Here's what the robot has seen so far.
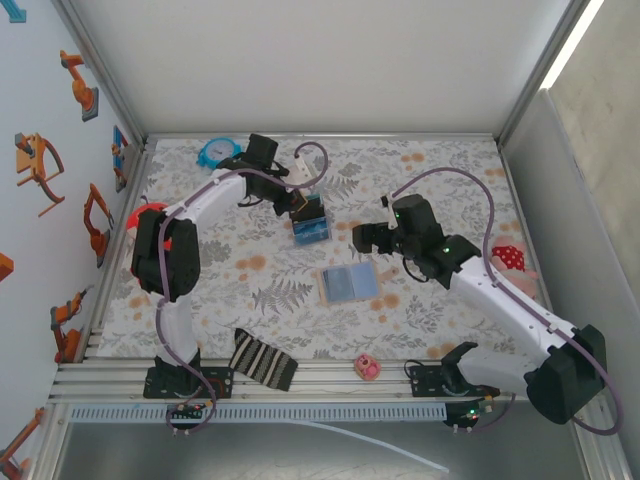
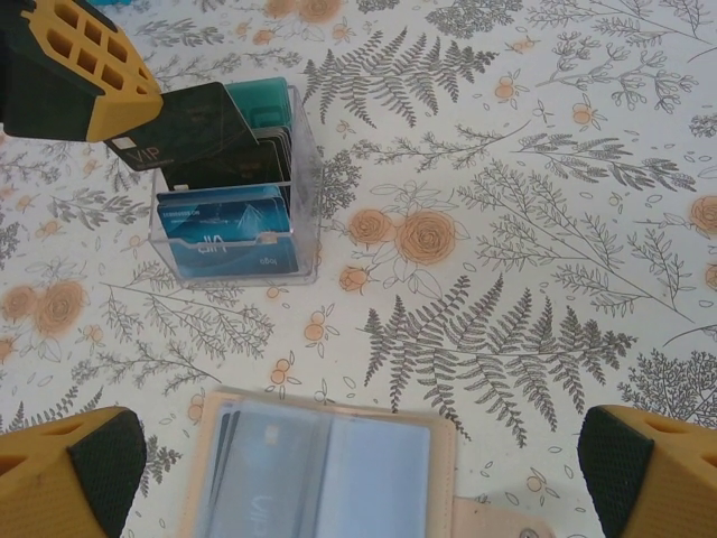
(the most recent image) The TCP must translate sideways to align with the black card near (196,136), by 0.09 m left.
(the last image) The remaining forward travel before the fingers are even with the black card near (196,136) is 0.19 m.
